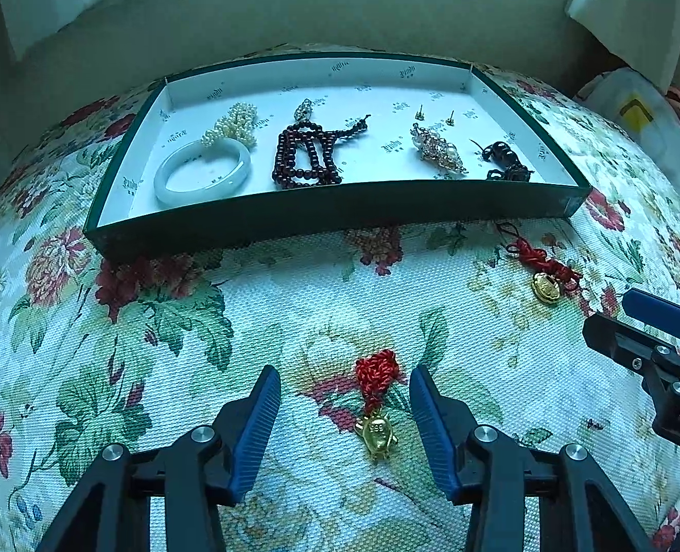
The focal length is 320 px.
What's the camera depth reading for the point at (335,351)? roughly 14.0 cm
How far away does the point at (132,185) sit from the point where this was shot? roughly 18.4 cm
What's the range from the camera to the point at (256,180)? roughly 19.5 cm
